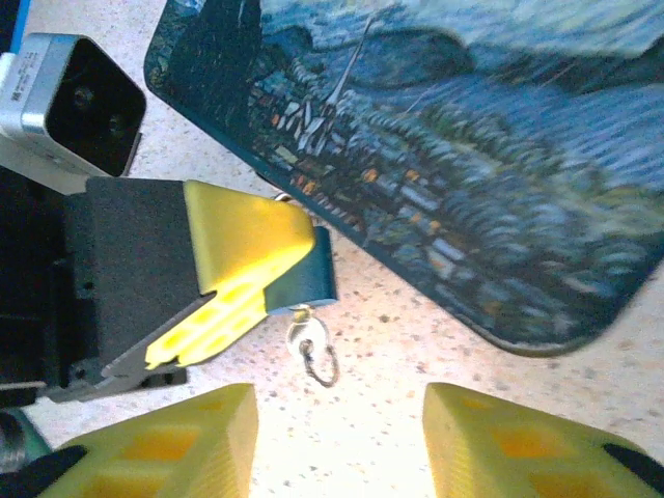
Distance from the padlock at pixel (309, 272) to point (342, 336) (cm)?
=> About 6.1 cm.
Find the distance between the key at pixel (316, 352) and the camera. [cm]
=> About 18.5 cm.
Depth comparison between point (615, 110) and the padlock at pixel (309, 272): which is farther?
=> The padlock at pixel (309, 272).
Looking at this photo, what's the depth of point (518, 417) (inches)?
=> About 2.9 in.
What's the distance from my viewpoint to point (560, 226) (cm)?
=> About 6.5 cm.
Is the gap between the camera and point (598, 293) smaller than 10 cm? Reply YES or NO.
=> YES.
